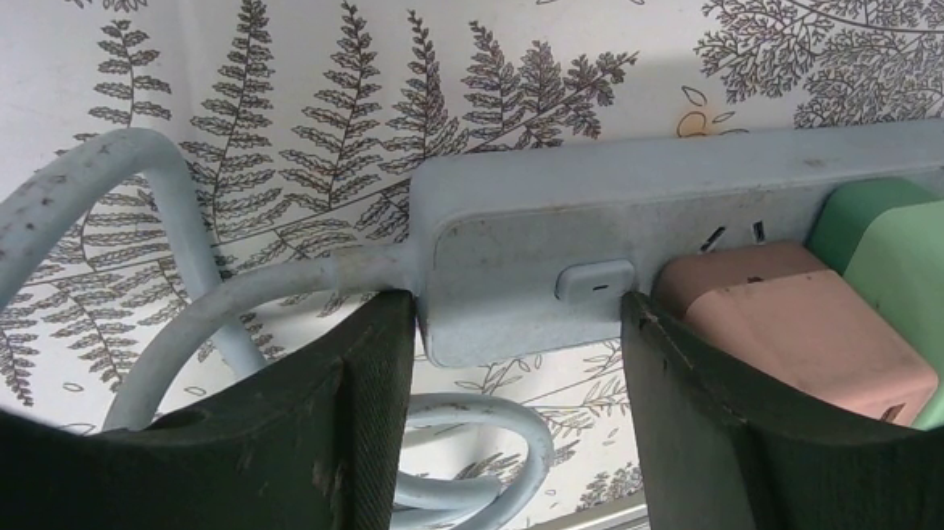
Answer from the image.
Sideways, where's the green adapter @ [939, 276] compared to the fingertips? Right 8.5 centimetres.
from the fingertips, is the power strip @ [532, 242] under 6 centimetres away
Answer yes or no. Yes.
